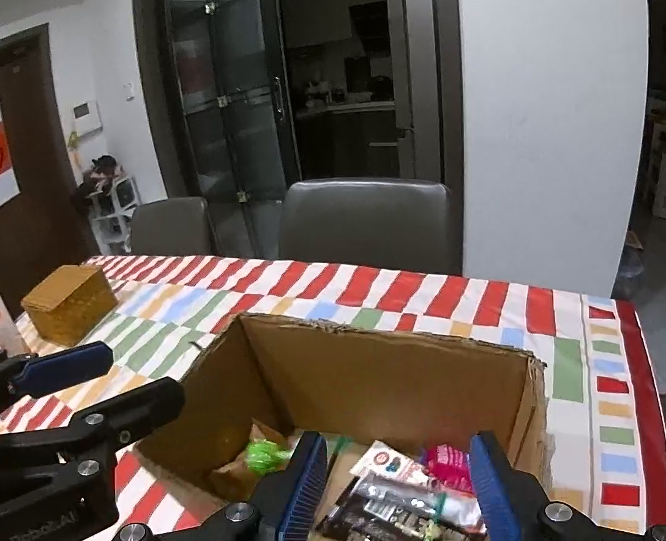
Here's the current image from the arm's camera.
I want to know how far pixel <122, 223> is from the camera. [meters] In camera coordinates, pixel <122, 223> has a depth of 1.95 m.
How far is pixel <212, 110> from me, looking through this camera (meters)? Pixel <212, 110> appears at a camera distance of 1.69 m.
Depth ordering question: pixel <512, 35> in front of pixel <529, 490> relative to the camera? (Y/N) N.
